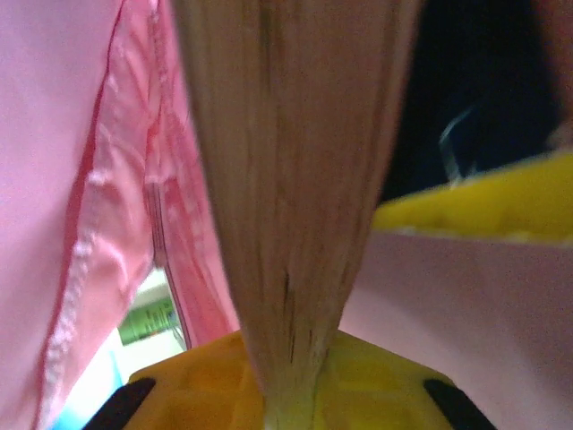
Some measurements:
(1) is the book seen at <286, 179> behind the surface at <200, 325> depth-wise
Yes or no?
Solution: No
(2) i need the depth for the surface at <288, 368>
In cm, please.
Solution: About 6 cm
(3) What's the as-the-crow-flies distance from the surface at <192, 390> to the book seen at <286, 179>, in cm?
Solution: About 4 cm
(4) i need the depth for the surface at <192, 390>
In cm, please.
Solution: About 6 cm
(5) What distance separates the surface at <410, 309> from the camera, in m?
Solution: About 0.15 m
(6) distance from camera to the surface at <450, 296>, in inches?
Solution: About 5 in
